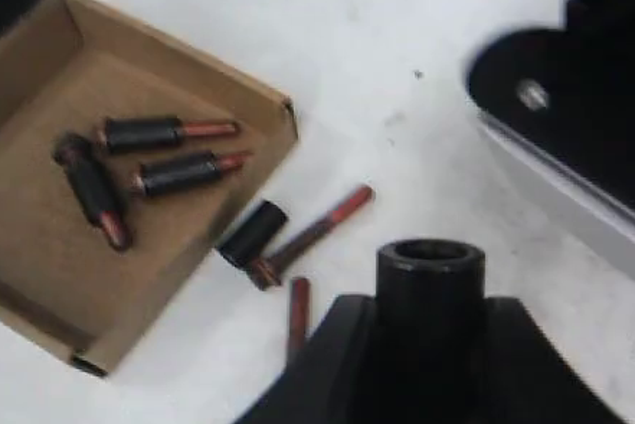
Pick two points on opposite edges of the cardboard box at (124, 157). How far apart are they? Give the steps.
True span ≈ 15.8 cm
Edge pixels: (36, 342), (180, 42)
Span in pixels = √((180 − 36)² + (342 − 42)²) = 333 px
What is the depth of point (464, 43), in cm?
42.0
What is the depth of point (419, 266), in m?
0.11
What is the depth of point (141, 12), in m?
0.44
